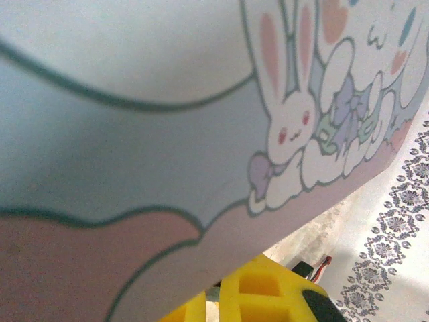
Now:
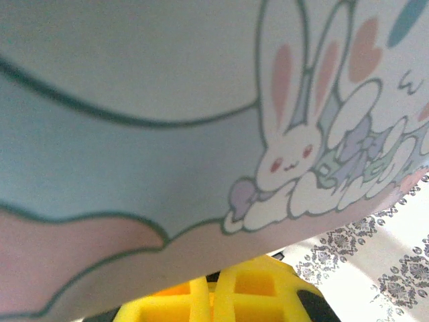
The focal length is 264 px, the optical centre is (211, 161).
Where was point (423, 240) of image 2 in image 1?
out of view
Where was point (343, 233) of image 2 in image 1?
[358, 291]
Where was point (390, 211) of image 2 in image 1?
[398, 258]
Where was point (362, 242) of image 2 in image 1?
[381, 297]
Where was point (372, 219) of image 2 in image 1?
[383, 270]
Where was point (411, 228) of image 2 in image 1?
[426, 273]
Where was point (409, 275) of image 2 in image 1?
out of view
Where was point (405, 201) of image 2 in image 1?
[409, 244]
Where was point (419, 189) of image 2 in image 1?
[418, 229]
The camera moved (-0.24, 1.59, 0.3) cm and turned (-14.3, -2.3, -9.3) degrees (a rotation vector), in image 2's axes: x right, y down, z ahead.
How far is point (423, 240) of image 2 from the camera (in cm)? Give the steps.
Match in image 1: out of view, so can't triangulate
Depth: about 50.2 cm
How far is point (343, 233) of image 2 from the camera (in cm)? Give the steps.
Match in image 1: (358, 291)
Lens distortion: small
Corrected for the turn = (358, 291) rotated by (14.3, 2.3, 9.3) degrees = (341, 239)
Shift in y = 239 - 233 = 6 px, too small to triangulate
Depth: about 58.9 cm
